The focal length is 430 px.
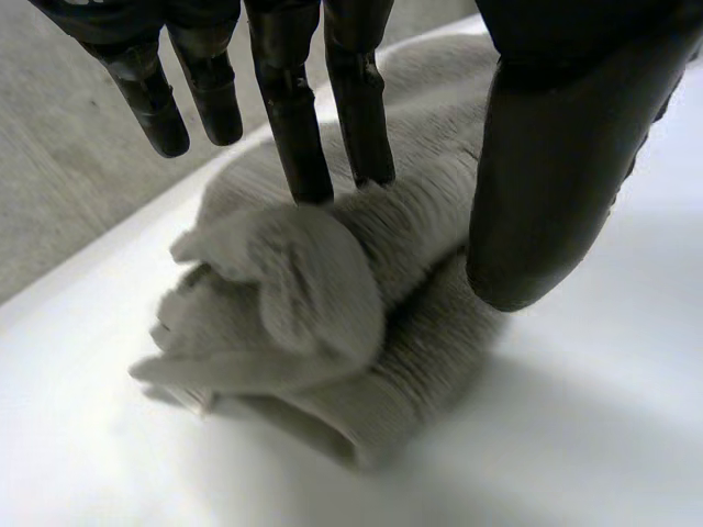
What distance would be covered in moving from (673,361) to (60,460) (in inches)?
10.64

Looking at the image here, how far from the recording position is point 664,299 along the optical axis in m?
0.17

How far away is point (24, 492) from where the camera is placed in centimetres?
20.2

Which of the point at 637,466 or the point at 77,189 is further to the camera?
the point at 77,189

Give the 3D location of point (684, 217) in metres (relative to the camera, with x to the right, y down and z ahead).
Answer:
(0.157, -0.023, 0.202)

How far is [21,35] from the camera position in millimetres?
542

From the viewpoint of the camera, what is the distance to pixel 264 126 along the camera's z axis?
0.77 metres

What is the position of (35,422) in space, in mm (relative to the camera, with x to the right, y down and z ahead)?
(-186, 91, 250)

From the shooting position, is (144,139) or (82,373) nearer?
(82,373)

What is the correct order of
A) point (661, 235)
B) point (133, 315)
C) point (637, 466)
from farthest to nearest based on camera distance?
point (133, 315) → point (661, 235) → point (637, 466)

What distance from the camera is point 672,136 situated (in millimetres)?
254

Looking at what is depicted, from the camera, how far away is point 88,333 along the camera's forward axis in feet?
1.07

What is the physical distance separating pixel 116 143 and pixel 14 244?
0.19 m

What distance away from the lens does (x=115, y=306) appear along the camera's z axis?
34.6 cm

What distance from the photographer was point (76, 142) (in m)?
0.59

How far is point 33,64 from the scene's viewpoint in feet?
1.81

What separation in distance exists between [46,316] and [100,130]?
32.3cm

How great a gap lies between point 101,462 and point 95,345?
0.13 m

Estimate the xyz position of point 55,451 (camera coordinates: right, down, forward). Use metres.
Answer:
(-0.151, 0.094, 0.217)

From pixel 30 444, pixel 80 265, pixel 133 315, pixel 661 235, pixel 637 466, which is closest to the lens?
pixel 637 466

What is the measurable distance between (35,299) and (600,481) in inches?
22.20

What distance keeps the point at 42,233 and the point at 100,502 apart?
1.728ft

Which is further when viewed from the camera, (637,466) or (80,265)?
(80,265)
